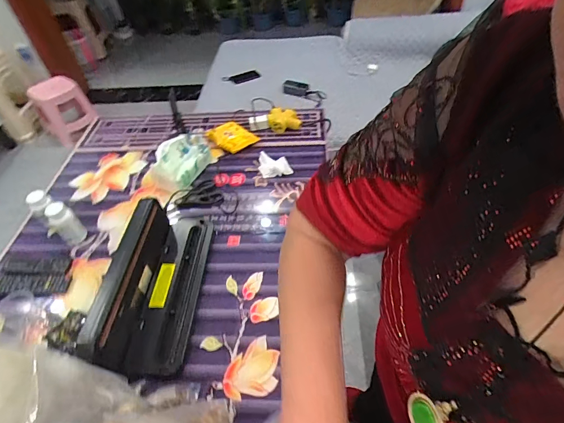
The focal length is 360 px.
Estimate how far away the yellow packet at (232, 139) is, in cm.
109.8
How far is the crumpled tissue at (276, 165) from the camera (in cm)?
99.1
